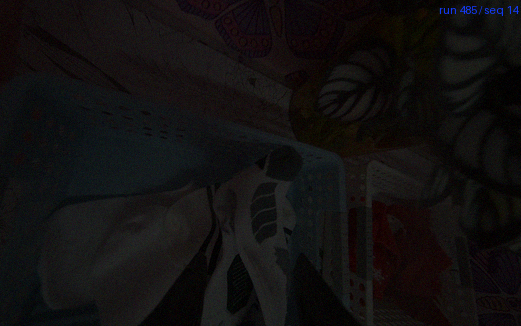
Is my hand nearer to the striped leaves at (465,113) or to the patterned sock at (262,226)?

the patterned sock

